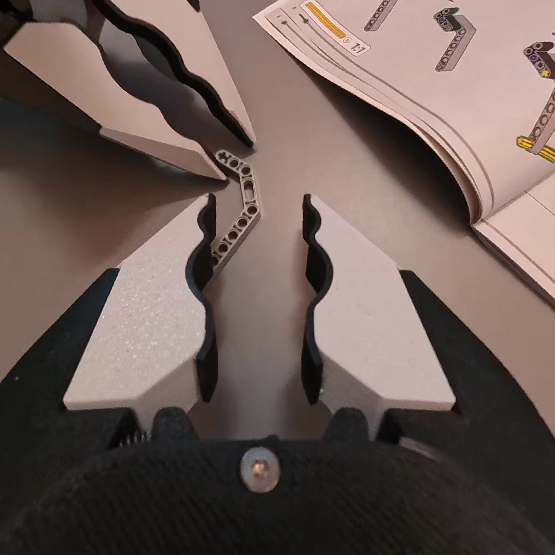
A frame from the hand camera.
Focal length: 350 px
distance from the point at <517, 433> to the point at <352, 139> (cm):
15
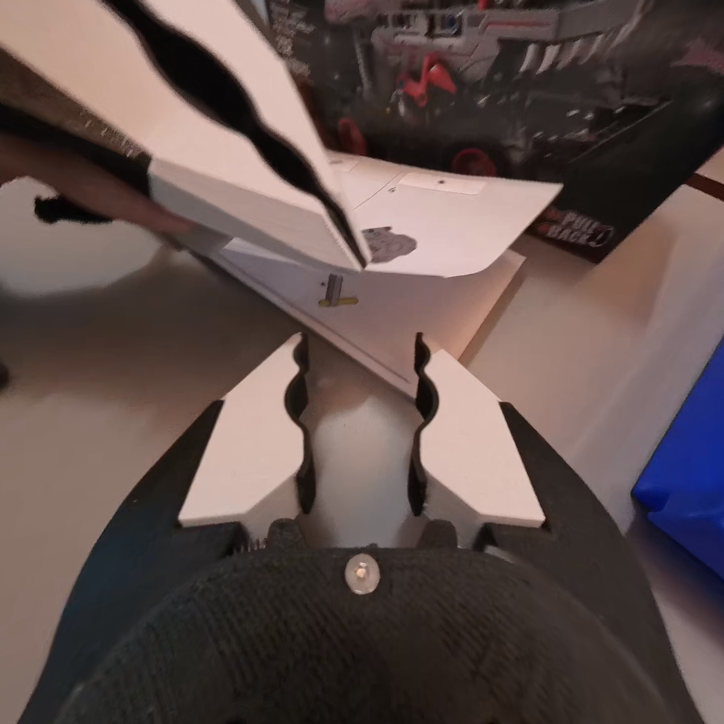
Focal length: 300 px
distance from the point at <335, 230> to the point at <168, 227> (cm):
6
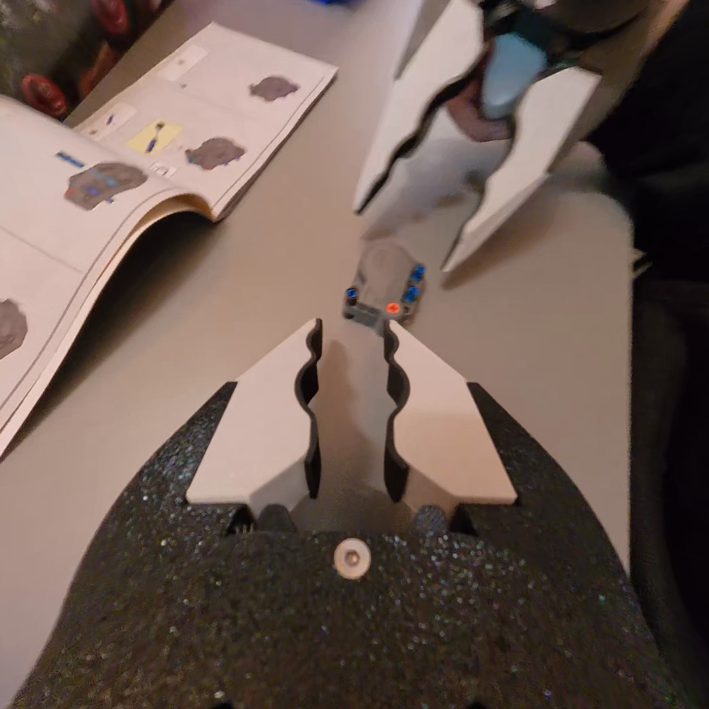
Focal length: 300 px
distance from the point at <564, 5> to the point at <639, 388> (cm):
21
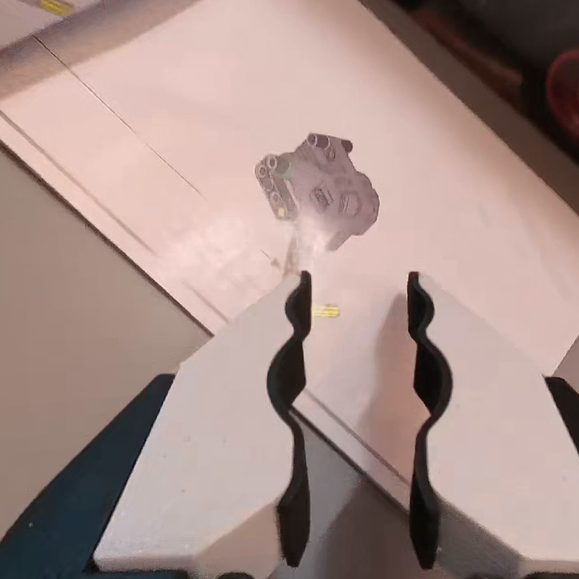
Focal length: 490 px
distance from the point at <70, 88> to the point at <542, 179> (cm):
17
